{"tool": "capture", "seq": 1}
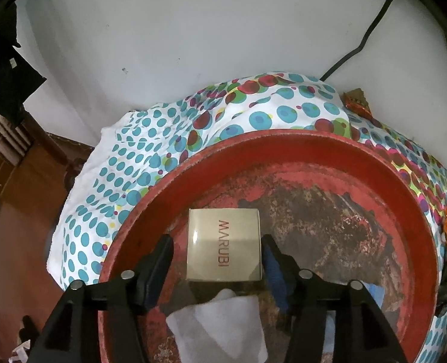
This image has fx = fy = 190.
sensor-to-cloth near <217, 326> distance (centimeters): 7.7
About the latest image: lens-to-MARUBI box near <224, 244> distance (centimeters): 10.0
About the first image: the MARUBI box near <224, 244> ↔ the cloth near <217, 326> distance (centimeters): 4.8
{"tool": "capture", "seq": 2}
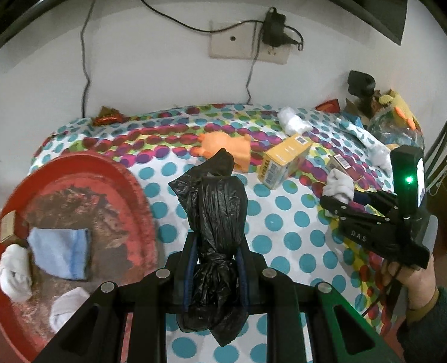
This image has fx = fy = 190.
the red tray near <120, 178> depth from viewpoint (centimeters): 21.2
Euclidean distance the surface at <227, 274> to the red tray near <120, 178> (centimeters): 19.0
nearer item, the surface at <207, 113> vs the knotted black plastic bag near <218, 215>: knotted black plastic bag near <218, 215>
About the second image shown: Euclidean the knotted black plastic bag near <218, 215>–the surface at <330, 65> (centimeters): 47.9
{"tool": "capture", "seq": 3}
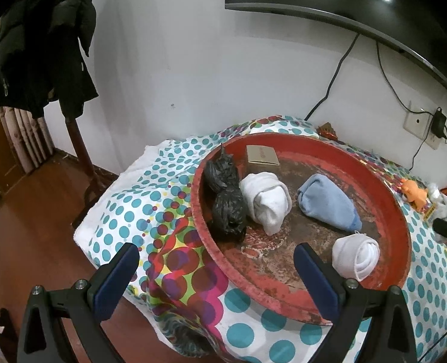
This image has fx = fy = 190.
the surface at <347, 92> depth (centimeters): 35.4
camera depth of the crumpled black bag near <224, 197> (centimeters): 18.0
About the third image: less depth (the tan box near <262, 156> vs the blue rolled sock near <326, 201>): blue rolled sock
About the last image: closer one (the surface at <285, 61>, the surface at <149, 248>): surface at <149, 248>
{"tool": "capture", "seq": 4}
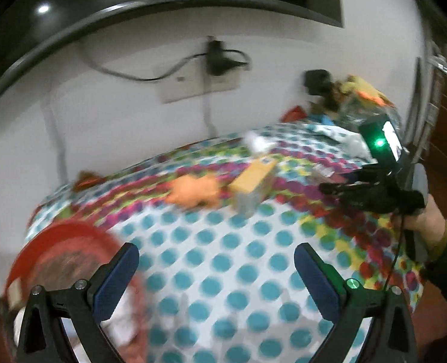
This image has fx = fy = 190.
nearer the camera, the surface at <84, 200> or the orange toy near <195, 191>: orange toy near <195, 191>
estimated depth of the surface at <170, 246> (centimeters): 22.7
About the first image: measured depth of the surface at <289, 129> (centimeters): 15.5
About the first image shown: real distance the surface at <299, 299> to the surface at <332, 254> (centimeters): 9.6
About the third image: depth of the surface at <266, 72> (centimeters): 42.3
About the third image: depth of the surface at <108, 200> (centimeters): 39.9
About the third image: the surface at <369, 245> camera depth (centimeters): 13.6
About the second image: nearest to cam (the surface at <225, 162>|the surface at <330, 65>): surface at <225, 162>
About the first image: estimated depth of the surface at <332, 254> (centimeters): 13.2
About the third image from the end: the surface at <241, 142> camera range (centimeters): 24.4
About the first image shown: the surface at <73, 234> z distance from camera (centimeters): 24.5
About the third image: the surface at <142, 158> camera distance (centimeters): 58.2
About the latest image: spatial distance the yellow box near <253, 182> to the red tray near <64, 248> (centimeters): 33.4
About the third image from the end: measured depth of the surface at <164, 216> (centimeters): 21.3
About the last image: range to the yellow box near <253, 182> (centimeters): 23.4
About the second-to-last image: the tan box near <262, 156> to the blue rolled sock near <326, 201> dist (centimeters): 10.6
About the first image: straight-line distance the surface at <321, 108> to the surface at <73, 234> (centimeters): 43.9
